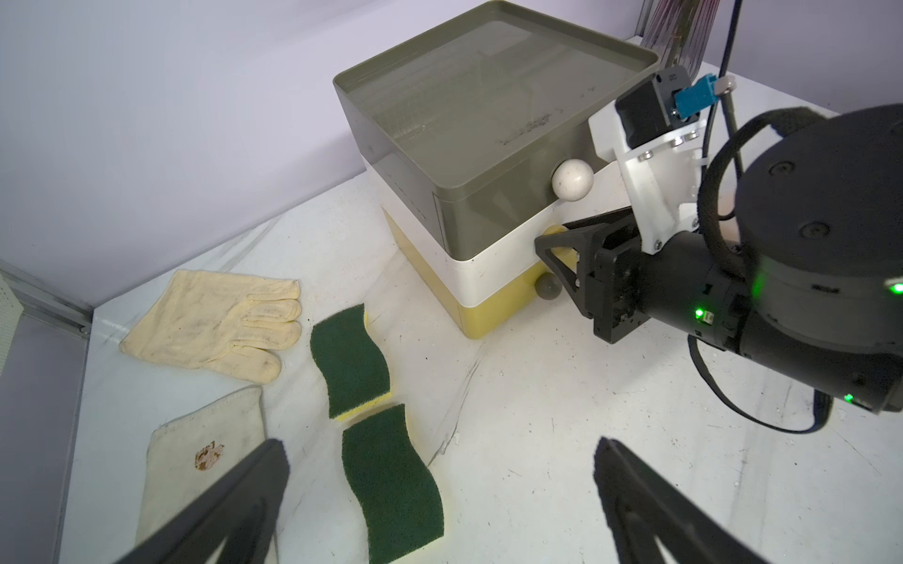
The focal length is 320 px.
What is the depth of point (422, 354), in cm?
37.2
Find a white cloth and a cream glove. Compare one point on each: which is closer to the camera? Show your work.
White cloth: at (205, 469), depth: about 33.4 cm
Cream glove: at (215, 322), depth: about 43.2 cm
Compare the depths: 33.4 < 43.2
Answer: white cloth
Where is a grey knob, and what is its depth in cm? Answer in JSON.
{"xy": [548, 288], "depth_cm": 34.6}
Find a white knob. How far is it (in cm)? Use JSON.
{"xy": [573, 179], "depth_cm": 23.8}
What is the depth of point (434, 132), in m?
0.246
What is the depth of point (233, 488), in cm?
7.3
